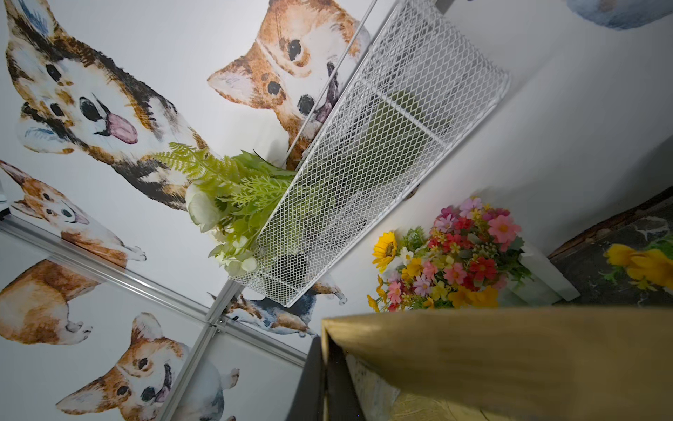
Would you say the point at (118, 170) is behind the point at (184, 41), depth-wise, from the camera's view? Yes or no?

yes

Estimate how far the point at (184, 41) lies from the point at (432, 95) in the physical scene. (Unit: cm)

33.6

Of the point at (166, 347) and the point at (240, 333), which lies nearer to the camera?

point at (166, 347)

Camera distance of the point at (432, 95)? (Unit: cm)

21.3

